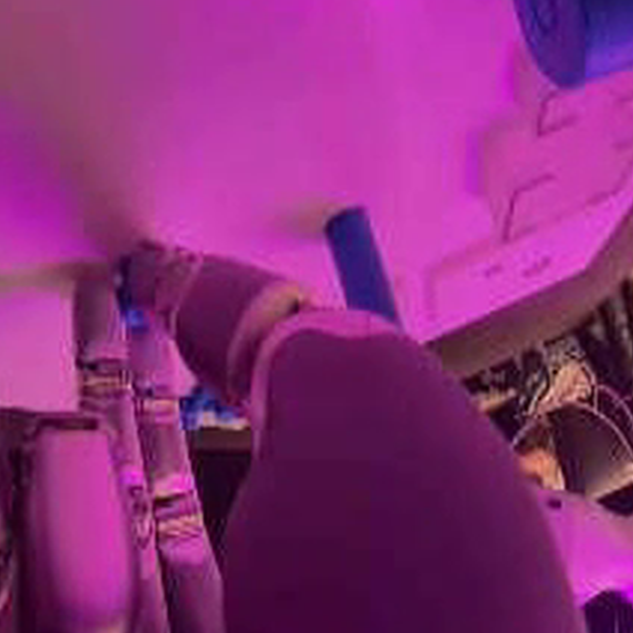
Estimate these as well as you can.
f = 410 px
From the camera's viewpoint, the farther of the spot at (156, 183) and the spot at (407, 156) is the spot at (407, 156).
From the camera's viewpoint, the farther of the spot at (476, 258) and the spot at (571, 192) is the spot at (476, 258).
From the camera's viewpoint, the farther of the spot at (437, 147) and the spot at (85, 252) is the spot at (437, 147).
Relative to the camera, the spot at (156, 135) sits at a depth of 9.2 centimetres.
